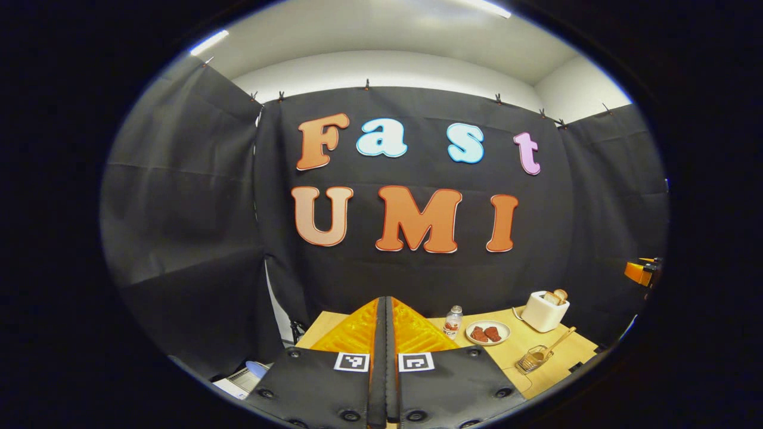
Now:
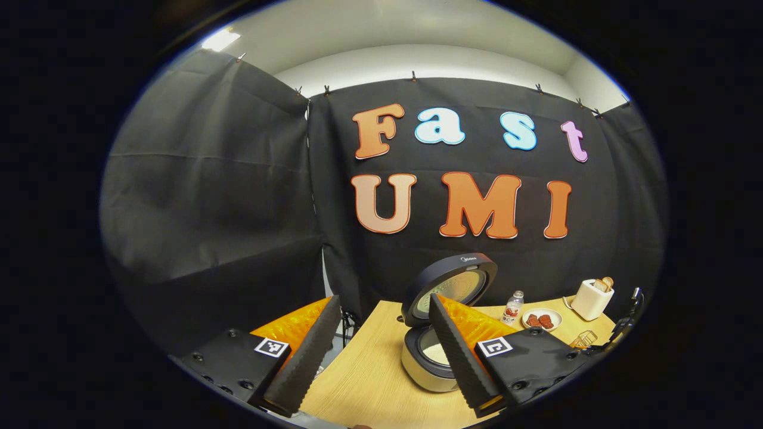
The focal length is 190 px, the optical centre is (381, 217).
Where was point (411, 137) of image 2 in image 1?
[352, 149]
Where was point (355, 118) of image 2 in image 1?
[301, 127]
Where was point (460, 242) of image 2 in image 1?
[397, 256]
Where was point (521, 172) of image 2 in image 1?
[463, 186]
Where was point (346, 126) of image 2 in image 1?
[292, 135]
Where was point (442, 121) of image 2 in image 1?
[386, 133]
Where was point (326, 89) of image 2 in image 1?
[281, 95]
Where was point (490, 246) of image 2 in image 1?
[428, 260]
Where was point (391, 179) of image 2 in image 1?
[329, 191]
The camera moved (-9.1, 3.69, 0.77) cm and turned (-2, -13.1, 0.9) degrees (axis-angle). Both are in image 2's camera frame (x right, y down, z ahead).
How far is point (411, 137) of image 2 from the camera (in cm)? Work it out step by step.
Same point in image 1: (352, 149)
Lens distortion: too large to triangulate
Depth ≈ 80.7 cm
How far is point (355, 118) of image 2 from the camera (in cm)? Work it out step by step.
Same point in image 1: (301, 127)
Lens distortion: too large to triangulate
Depth ≈ 87.6 cm
